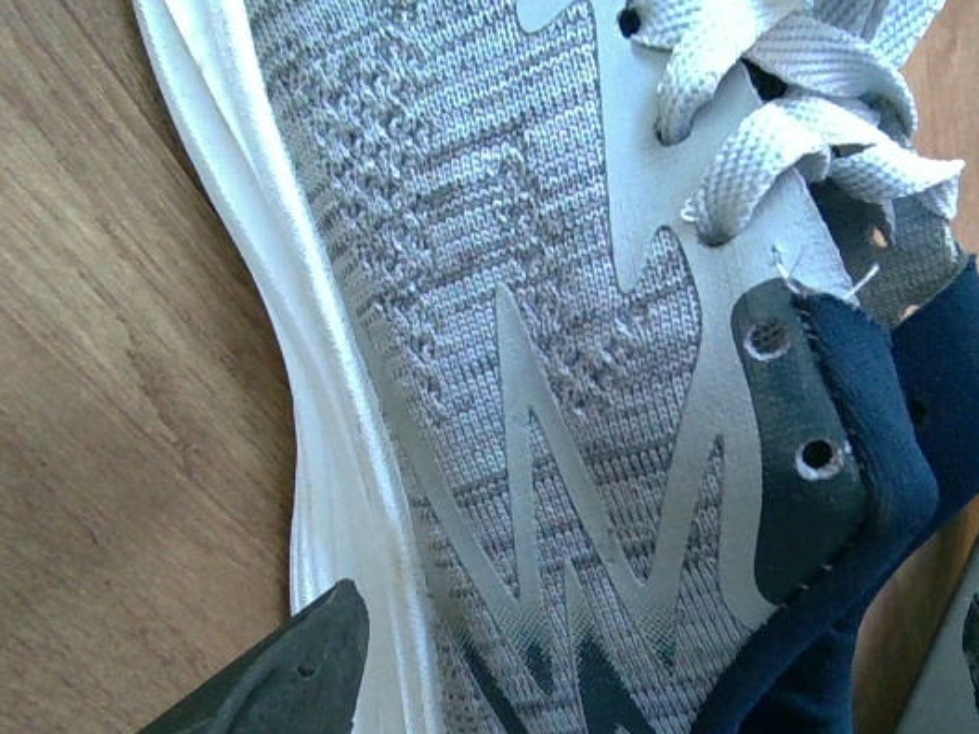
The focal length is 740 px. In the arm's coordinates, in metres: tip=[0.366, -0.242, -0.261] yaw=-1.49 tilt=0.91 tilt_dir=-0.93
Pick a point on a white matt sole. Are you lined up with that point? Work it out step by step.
White matt sole: pixel (318, 407)
Where the gripper would land, going straight down: (658, 607)
Offset right in the picture ≈ -0.015 m
Offset up in the picture ≈ 0.024 m
Picture right, in the arm's axes = (cos(yaw), sin(yaw)) = (cos(-1.49), sin(-1.49)) = (0.081, -0.997)
Picture up, in the arm's axes = (-sin(yaw), cos(yaw)) = (0.997, 0.081)
Move = offset right × picture right + offset up × picture up = -0.015 × (0.081, -0.997) + 0.024 × (0.997, 0.081) = (0.023, 0.017) m
New position = tip + move = (0.366, -0.242) + (0.023, 0.017) = (0.389, -0.225) m
Length of the move = √(0.023² + 0.017²) = 0.029 m
Lined up (within 0.02 m)? 0.029 ≥ 0.02, so no
